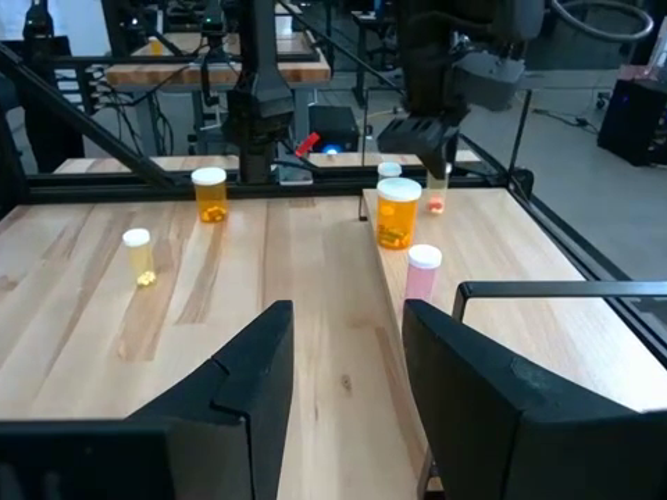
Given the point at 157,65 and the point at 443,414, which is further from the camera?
the point at 157,65

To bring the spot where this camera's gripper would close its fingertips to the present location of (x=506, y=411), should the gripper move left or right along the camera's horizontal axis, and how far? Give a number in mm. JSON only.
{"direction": "right", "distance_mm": 19}

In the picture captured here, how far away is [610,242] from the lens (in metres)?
2.220

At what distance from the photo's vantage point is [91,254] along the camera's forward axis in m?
0.543

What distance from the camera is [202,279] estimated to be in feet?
1.666

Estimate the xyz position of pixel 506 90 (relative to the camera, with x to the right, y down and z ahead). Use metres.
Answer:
(0.154, -0.142, 0.409)

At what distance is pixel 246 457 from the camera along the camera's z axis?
0.192 ft

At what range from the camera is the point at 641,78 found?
3.115 m

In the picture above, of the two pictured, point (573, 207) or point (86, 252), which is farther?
point (573, 207)

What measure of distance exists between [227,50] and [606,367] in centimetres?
162.4

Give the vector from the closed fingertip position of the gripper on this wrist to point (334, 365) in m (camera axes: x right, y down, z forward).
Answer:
(-0.006, 0.085, 0.295)

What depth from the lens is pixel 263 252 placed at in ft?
1.836

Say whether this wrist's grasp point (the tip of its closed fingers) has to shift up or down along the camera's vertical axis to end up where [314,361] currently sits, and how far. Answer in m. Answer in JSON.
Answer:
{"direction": "down", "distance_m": 0.082}

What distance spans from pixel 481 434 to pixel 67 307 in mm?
488

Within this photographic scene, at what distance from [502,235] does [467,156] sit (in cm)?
34.9

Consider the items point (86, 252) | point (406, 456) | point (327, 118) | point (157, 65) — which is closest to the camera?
point (406, 456)

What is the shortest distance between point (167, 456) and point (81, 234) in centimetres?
63.7

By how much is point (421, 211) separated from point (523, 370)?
500 mm

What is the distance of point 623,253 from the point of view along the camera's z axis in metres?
2.136

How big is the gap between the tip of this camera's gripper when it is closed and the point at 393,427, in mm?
272

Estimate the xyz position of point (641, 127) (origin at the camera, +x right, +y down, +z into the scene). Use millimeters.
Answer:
(1991, -797, 2988)

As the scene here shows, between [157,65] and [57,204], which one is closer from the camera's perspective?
[57,204]

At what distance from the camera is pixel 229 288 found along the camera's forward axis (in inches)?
19.55

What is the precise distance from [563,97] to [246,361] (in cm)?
473.7

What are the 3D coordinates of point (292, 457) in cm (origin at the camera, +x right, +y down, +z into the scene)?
(-3.0, 15.0, 32.7)

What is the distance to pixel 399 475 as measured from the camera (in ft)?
1.044

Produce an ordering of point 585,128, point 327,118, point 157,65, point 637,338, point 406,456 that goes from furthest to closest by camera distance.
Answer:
point 585,128 > point 327,118 > point 157,65 > point 637,338 > point 406,456
